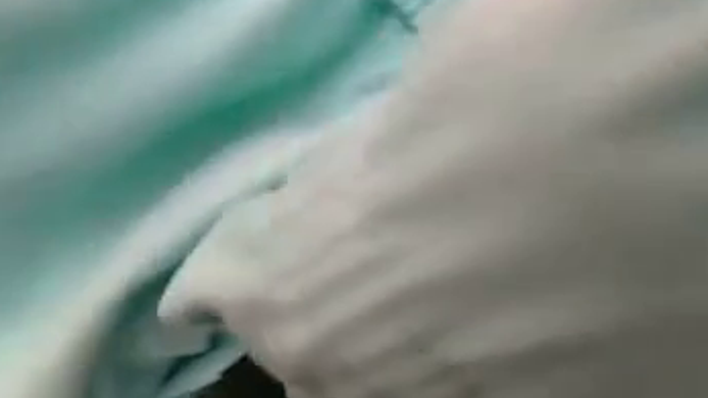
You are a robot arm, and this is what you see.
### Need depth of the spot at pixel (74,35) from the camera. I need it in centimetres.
11.2 cm

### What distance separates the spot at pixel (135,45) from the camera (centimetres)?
11.2 cm

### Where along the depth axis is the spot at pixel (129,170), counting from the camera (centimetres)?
11.4 cm

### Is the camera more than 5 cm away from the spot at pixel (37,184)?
Yes

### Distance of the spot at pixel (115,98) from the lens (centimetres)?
11.1 cm

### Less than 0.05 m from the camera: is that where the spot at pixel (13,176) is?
No

